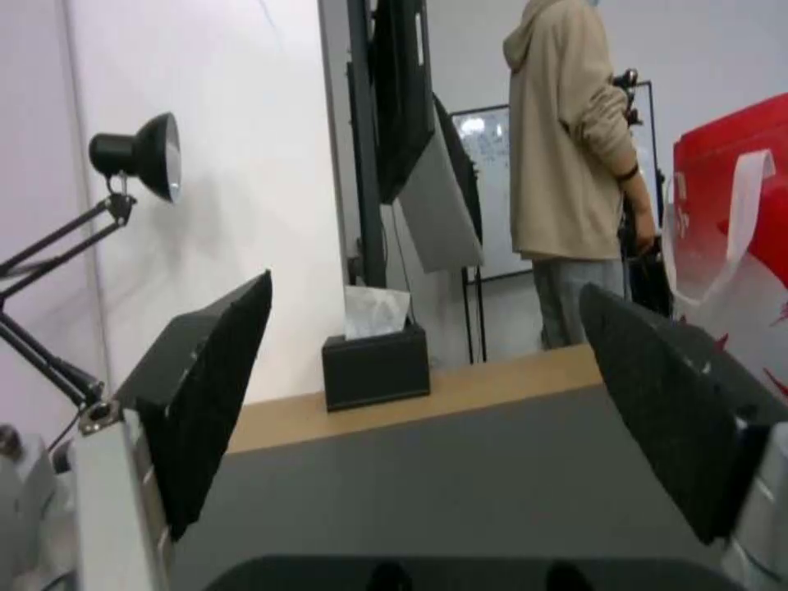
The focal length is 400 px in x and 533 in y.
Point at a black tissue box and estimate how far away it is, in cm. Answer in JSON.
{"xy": [376, 370], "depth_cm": 75.0}
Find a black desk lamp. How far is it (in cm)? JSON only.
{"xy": [148, 154], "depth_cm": 68.9}
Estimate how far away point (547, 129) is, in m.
1.34
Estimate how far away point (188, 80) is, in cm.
87.6
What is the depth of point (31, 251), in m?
0.66
